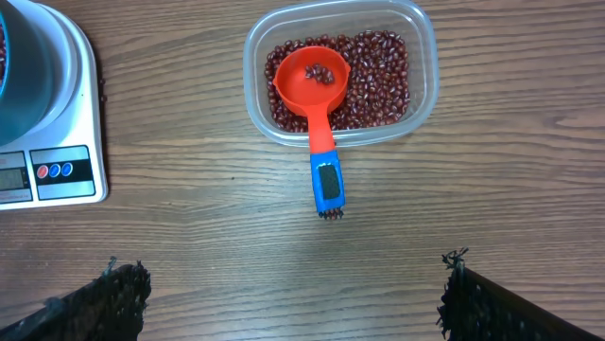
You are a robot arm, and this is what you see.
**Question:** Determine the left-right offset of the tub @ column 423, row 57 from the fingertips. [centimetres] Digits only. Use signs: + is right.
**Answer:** +10.1

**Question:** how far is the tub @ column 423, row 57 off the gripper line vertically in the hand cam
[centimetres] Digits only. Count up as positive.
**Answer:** +5.0

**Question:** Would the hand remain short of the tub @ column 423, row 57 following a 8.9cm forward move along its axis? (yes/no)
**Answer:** yes

